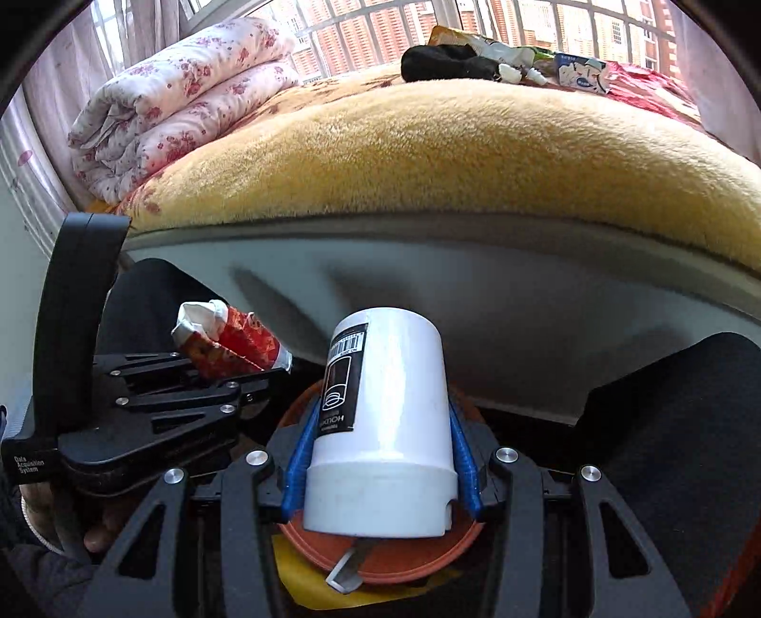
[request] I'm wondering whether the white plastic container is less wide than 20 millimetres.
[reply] nope
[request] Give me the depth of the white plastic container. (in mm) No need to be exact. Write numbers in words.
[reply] seventy-one millimetres
